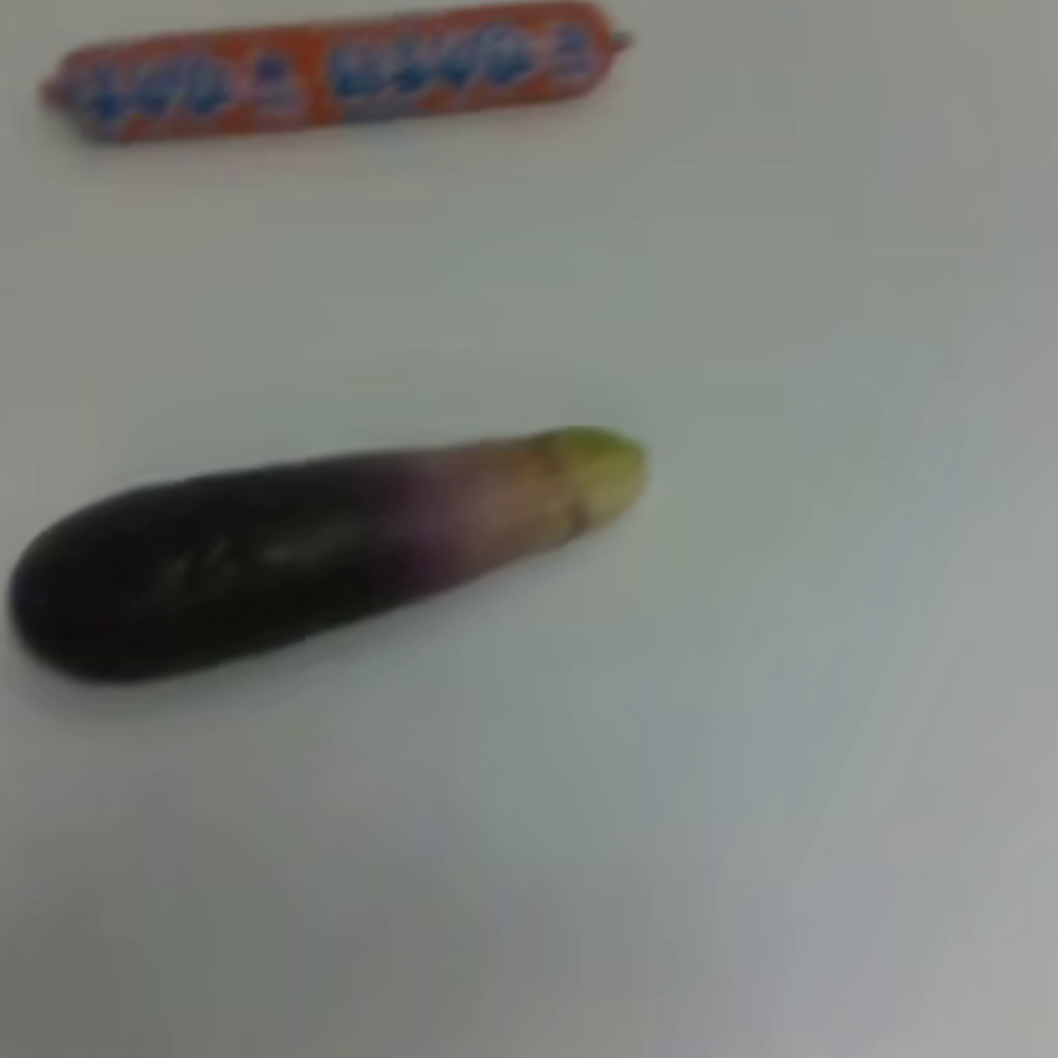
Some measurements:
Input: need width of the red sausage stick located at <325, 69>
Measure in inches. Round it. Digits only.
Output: 1
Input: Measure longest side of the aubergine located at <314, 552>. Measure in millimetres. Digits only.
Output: 157
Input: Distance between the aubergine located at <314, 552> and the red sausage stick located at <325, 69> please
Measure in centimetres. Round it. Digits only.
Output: 18
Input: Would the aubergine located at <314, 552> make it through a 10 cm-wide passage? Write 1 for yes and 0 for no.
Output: 1
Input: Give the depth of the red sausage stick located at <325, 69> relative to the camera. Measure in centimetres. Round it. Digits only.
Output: 50
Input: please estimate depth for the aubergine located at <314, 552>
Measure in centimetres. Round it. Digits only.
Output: 40
